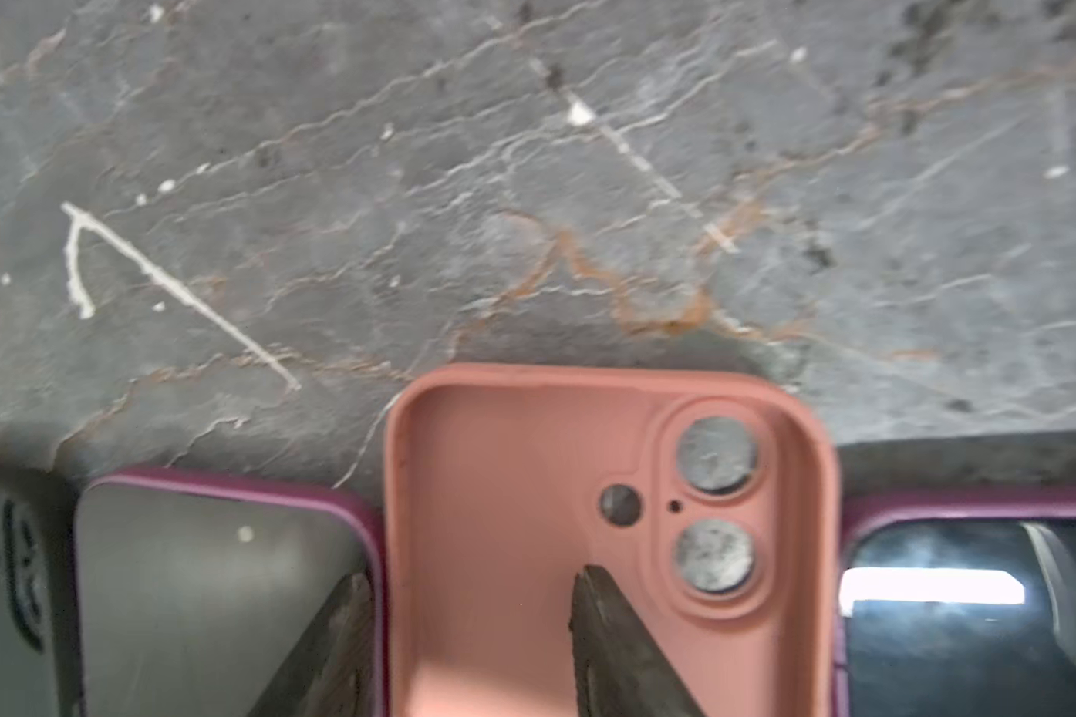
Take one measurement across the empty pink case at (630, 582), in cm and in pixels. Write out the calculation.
Real span ~ 7.9 cm
Opposite edges: (386, 582), (835, 582)
Span in pixels = 835 - 386 = 449 px
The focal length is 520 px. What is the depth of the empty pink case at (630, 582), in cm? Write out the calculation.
Depth = focal length * real span / span in pixels = 520 * 7.9 / 449 = 9.1 cm
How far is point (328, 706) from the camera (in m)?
0.070
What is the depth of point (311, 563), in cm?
10.7
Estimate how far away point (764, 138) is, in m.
0.089
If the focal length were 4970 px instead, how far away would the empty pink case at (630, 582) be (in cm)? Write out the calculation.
Depth = focal length * real span / span in pixels = 4970 * 7.9 / 449 = 87.4 cm
